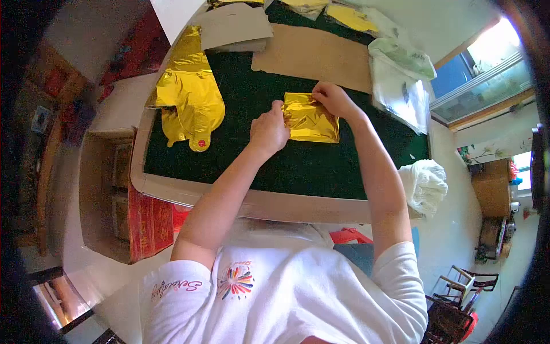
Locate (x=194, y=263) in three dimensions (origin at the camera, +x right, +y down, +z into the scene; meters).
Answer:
(-0.123, 0.140, 0.214)

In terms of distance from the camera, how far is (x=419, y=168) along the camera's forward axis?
36.7cm

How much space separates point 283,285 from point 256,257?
0.216ft

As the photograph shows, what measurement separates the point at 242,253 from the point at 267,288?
80 millimetres

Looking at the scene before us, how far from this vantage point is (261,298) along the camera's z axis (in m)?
0.184

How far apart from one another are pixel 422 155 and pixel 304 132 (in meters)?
0.432

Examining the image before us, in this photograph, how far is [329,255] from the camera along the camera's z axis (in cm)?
26.0

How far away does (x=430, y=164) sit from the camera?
15.74 inches

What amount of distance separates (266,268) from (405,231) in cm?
25.1

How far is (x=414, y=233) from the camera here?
2.419 ft

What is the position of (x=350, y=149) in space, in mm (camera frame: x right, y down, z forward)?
(175, -47, 388)

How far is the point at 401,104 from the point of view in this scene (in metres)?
0.414

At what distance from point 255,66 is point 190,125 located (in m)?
0.222

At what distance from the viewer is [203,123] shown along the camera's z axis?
35.0 cm

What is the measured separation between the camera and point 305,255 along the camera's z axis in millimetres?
263

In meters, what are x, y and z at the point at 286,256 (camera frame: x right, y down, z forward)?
(0.017, 0.140, 0.259)

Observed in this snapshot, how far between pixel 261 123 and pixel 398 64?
54.5 cm

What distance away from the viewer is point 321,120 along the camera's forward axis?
38.1 centimetres
